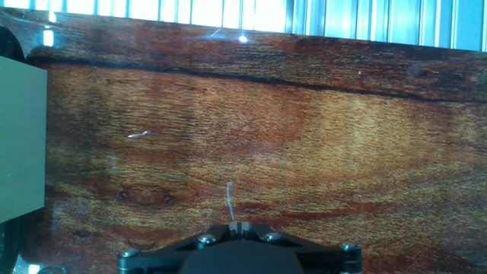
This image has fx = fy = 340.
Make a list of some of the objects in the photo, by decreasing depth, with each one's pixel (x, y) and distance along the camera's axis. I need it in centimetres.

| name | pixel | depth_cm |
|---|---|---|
| black round object | [10, 47] | 38.5 |
| pale green box | [23, 87] | 37.6 |

